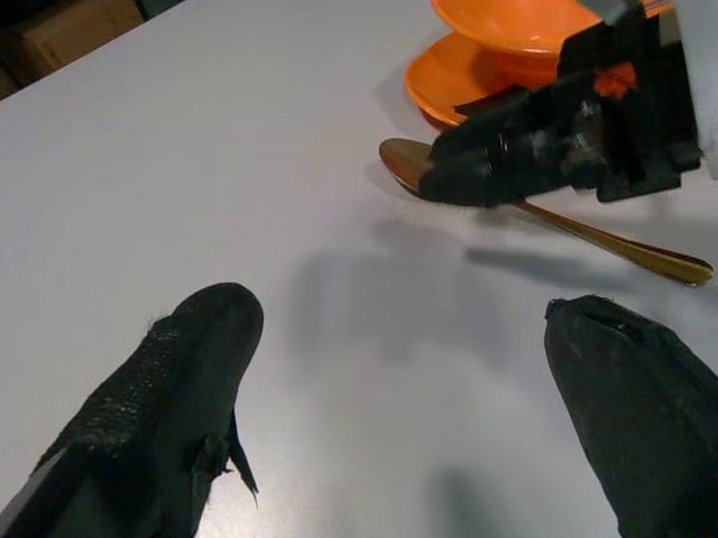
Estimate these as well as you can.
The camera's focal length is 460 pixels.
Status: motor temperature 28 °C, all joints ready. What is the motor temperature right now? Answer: The motor temperature is 28 °C.
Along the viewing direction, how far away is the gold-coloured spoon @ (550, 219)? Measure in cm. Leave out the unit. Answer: 24.9
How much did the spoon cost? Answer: I can't tell the spoon's price from a photo.
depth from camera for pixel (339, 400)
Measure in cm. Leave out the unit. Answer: 20.4
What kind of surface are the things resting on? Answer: They are on a smooth, pale surface that looks like a tabletop.
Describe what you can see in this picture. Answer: A black gripper is reaching over a gold-coloured spoon beside some orange dishes, with two more dark gripper fingers in the foreground.
